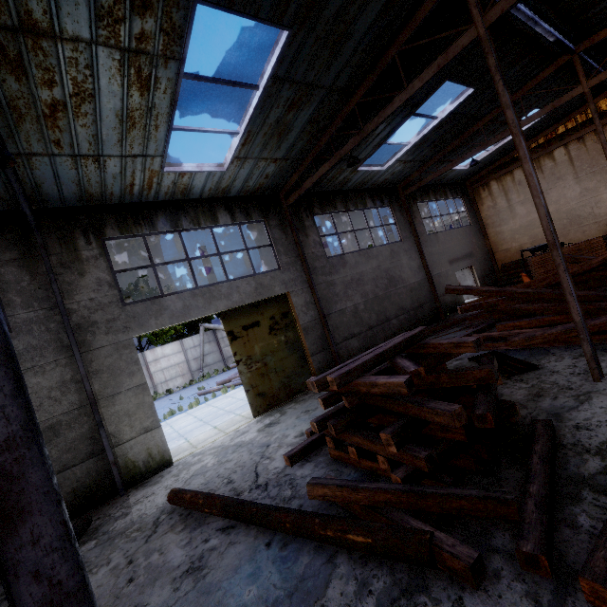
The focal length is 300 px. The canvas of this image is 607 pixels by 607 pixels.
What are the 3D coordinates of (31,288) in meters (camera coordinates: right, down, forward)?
(-6.95, -0.38, 7.76)

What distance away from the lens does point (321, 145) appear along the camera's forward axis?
10062 mm

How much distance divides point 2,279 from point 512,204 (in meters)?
25.2

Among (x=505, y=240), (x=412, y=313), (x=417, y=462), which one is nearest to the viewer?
(x=417, y=462)

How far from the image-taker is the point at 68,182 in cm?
769

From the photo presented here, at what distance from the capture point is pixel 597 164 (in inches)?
645

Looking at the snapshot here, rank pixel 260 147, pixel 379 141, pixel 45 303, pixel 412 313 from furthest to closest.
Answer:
pixel 412 313 → pixel 379 141 → pixel 260 147 → pixel 45 303

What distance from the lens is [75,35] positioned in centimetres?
482

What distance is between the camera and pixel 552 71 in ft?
36.2

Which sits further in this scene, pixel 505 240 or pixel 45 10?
pixel 505 240

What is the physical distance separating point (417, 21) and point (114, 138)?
24.2 feet

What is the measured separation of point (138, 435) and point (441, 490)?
788 centimetres

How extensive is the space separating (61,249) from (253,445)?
7.46 meters

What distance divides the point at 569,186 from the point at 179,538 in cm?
2396

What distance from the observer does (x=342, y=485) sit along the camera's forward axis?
4.39m

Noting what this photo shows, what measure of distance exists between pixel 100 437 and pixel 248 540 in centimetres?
552

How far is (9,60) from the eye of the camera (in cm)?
481

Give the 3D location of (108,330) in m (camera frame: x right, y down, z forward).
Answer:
(-5.45, 0.76, 8.49)

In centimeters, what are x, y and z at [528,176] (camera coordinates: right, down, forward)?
(439, -247, 591)

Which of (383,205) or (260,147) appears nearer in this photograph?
(260,147)

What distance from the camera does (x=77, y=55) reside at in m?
5.09

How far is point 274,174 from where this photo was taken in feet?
36.1
